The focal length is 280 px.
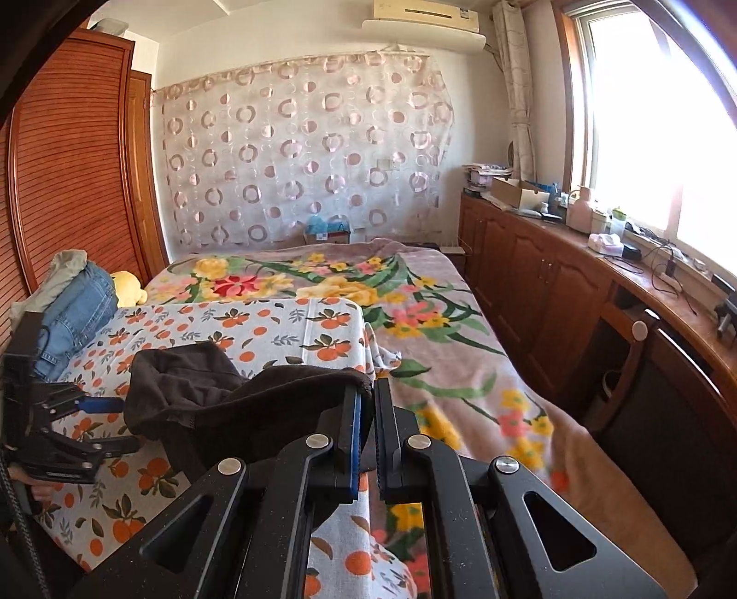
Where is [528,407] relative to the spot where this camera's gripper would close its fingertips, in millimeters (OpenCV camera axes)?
(385, 179, 454)

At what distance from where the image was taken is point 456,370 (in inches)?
28.31

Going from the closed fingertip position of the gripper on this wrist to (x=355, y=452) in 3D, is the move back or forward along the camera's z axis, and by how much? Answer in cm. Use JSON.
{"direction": "back", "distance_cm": 5.3}

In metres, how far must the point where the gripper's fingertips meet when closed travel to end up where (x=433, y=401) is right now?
0.553

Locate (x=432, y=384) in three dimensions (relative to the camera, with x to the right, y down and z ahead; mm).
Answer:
(164, 166, 680)

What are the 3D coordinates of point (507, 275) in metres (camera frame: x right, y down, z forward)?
(0.794, -0.222, 1.471)

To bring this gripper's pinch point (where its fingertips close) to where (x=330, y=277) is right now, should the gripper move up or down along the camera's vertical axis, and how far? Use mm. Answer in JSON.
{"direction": "up", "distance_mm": 189}

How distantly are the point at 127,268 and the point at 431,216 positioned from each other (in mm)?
1926

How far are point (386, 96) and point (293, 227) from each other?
44.77 inches

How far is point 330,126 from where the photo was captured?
161.4 centimetres

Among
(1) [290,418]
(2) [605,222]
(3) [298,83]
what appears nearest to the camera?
(1) [290,418]

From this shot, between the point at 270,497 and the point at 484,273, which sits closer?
the point at 270,497

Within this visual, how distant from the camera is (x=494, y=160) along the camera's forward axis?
1.790 meters

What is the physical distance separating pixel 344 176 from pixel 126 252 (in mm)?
1431

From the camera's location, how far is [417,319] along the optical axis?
91.8 centimetres

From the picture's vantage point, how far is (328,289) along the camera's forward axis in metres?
1.061

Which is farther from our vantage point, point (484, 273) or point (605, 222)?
point (484, 273)

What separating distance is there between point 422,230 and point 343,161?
2.458 feet

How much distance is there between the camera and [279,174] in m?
1.752

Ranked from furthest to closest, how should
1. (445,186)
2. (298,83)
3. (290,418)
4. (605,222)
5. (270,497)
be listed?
(445,186)
(298,83)
(605,222)
(290,418)
(270,497)

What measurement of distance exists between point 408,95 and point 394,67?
0.234m

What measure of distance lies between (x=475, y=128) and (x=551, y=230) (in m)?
1.085

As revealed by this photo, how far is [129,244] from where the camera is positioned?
0.969m

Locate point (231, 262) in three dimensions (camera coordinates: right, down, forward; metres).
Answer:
(-0.636, -0.252, 1.266)

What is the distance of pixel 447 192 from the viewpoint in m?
1.904

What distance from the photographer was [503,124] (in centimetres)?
163.6

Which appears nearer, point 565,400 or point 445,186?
point 565,400
